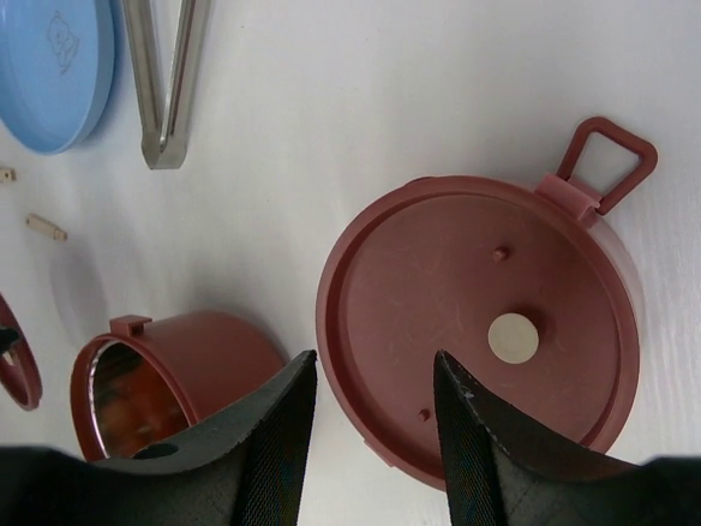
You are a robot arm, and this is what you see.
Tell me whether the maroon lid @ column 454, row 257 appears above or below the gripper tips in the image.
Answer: above
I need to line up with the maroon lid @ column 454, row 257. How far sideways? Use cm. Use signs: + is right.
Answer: +3.5
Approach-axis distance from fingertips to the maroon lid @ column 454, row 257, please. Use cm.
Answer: 6.3
